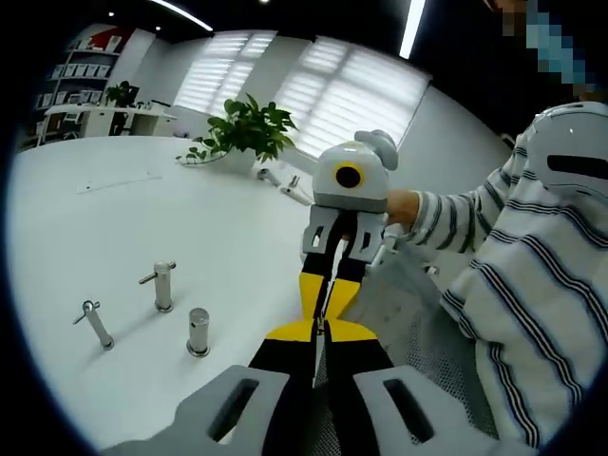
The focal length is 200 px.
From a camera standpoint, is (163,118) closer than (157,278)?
No

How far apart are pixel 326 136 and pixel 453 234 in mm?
2367

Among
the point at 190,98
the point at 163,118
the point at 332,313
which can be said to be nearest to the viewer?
the point at 332,313

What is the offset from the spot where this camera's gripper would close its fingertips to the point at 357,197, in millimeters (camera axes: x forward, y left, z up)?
(73, -35, 92)

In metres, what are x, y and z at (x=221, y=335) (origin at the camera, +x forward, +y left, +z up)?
(0.198, 0.114, -0.123)

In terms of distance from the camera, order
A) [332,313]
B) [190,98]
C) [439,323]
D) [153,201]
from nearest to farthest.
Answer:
[332,313], [439,323], [153,201], [190,98]

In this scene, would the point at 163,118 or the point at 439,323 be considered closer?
the point at 439,323

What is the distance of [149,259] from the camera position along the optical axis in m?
0.221

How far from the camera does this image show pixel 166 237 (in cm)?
28.0

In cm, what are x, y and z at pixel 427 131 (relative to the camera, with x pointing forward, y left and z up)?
(197.4, -133.7, 122.9)

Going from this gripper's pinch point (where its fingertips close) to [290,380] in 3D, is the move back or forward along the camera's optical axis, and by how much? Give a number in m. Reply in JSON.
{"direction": "back", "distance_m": 0.059}

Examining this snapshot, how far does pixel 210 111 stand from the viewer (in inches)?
100.90

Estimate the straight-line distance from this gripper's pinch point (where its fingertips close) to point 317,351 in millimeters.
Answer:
167

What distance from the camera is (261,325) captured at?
9.61 inches

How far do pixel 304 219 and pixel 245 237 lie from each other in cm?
31.2

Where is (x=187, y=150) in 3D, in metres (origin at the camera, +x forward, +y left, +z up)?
(0.802, 0.654, 0.412)

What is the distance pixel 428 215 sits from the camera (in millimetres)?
274

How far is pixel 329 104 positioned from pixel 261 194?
6.951ft

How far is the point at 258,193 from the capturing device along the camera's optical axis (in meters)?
0.730

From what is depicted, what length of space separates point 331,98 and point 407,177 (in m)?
1.387

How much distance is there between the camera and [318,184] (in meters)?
0.194

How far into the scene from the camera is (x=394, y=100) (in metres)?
2.016

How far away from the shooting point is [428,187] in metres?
2.145

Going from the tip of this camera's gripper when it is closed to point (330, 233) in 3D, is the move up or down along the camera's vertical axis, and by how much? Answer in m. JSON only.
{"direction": "up", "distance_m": 0.058}

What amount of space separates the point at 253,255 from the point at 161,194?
0.289 metres

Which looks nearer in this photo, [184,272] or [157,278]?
[157,278]

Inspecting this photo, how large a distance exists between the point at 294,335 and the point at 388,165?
0.176m
